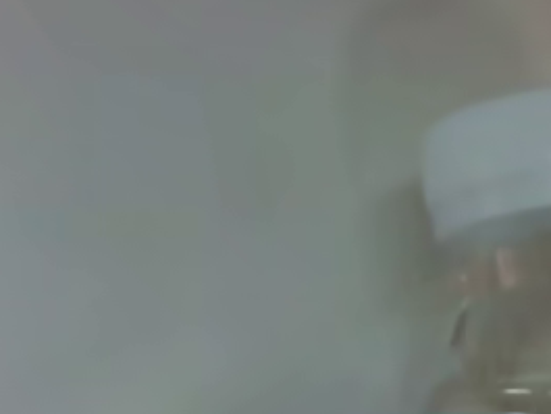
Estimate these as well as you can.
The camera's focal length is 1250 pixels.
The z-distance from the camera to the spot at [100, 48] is 211 millimeters.
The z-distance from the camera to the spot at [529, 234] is 170 millimeters.
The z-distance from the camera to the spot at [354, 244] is 207 millimeters.
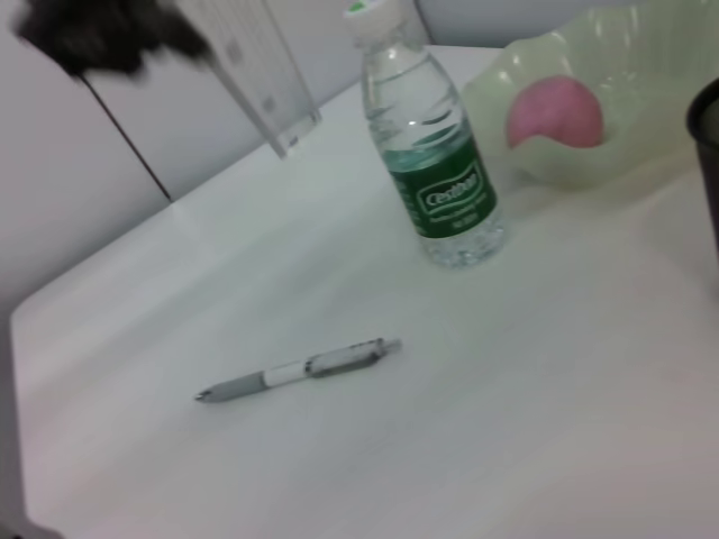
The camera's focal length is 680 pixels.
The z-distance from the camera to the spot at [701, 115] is 299 millimeters.
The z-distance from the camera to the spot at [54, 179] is 775 millimeters.
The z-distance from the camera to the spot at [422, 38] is 908 millimeters.
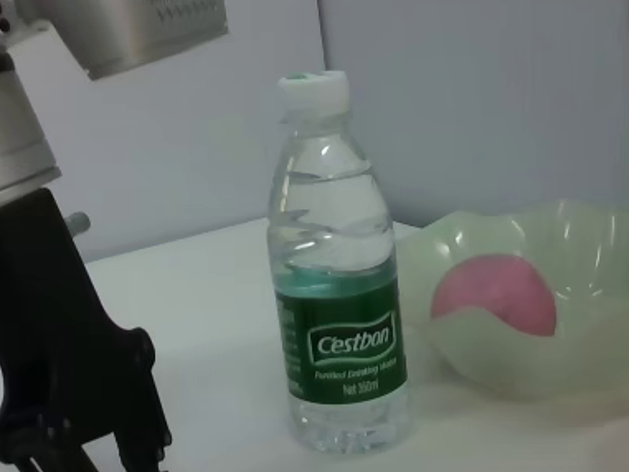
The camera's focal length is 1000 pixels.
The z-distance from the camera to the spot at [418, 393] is 536 millimeters.
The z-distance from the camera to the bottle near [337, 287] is 448 millimeters.
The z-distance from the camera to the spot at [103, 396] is 381 millimeters.
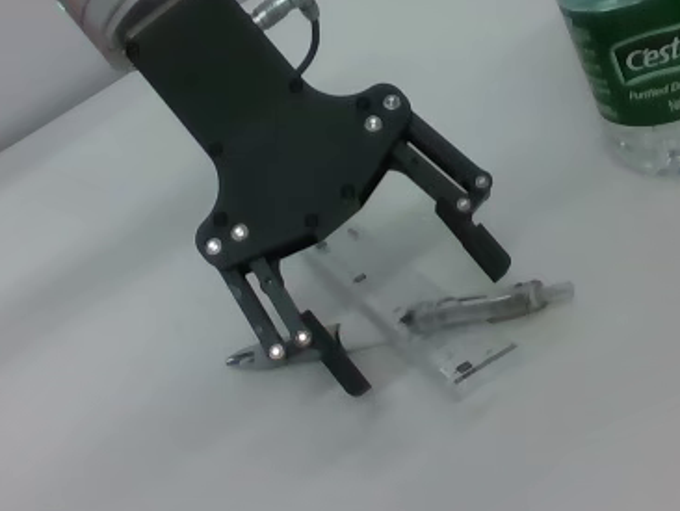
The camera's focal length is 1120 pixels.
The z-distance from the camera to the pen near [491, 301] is 432 millimeters.
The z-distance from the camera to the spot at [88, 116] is 796 millimeters.
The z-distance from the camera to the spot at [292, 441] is 432 millimeters.
